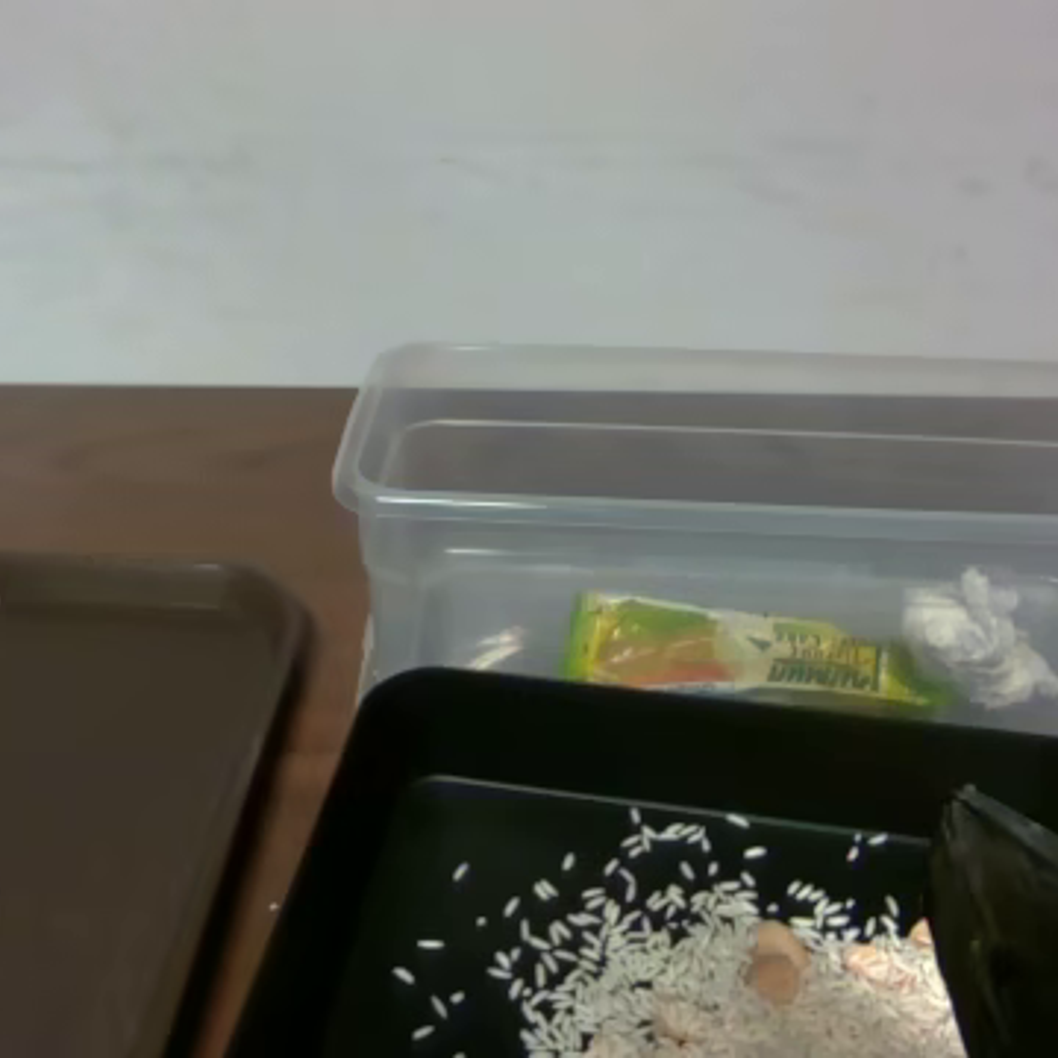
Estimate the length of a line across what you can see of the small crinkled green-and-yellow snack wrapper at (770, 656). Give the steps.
True span ≈ 12.1 cm
Endpoints: (571, 634), (921, 673)
Span in pixels = √((921 - 571)² + (673 - 634)²) = 352 px
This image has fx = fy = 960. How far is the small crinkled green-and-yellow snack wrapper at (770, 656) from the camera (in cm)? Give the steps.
Depth = focal length × true span / span in pixels = 960 × 12.1 / 352 = 33.0 cm
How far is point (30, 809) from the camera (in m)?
0.32
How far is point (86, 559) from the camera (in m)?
0.42
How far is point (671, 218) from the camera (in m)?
0.56
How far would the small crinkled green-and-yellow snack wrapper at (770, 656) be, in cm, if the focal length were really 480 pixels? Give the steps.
Depth = focal length × true span / span in pixels = 480 × 12.1 / 352 = 16.5 cm
